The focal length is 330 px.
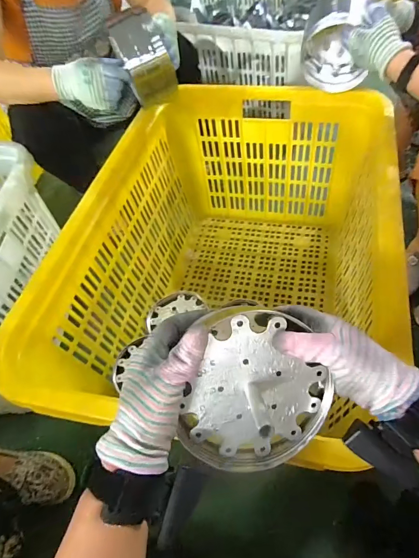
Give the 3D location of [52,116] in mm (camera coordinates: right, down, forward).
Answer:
(-391, -410, 905)

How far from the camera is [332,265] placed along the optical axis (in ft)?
3.188

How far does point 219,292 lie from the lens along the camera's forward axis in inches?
38.82

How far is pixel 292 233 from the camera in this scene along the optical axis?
1.080 metres

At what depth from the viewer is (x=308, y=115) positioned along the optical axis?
846 millimetres

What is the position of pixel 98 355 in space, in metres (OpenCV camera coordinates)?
(-0.220, 0.157, 0.681)

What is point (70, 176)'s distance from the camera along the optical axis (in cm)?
99.0

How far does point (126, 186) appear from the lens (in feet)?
2.522

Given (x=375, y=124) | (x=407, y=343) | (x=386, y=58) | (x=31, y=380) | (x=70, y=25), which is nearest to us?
(x=407, y=343)

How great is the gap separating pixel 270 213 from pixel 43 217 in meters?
0.670

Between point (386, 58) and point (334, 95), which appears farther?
point (334, 95)

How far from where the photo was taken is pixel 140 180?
826 mm

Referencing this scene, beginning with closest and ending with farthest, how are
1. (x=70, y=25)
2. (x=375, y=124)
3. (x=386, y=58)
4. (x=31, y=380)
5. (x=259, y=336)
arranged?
(x=259, y=336)
(x=31, y=380)
(x=386, y=58)
(x=375, y=124)
(x=70, y=25)

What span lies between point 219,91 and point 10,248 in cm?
62.0

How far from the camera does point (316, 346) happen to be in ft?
0.918

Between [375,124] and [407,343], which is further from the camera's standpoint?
[375,124]

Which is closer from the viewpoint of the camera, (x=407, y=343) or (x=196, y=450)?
(x=196, y=450)

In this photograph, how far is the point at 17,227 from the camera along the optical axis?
793mm

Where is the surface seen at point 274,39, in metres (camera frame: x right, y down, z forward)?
(0.207, -0.739, 1.044)

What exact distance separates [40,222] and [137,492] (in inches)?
30.07

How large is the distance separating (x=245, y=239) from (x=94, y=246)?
54.5cm

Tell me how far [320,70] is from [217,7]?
82.9 cm

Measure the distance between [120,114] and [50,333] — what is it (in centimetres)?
70.6
